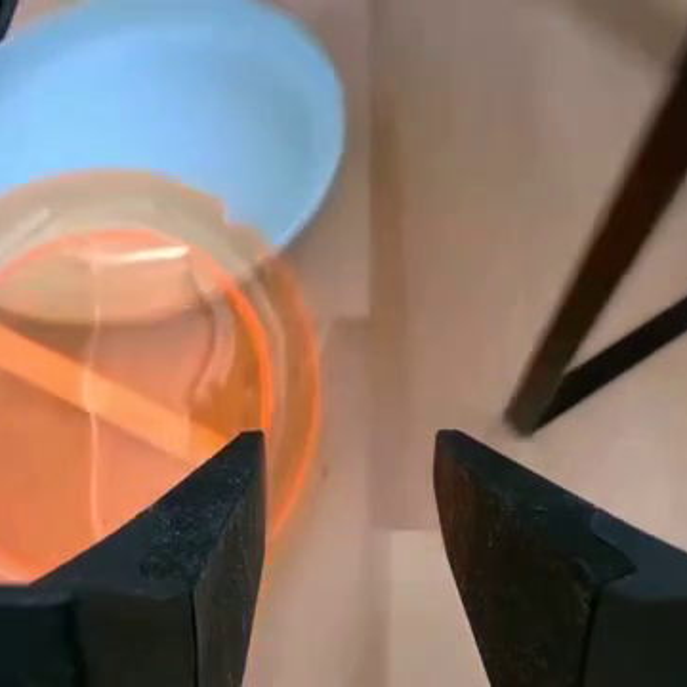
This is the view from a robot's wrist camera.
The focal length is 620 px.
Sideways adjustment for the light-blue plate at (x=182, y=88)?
6.8 cm left
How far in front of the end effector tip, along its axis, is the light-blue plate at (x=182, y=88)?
22.8 cm
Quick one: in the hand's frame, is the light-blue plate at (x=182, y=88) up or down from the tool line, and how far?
6.8 cm up
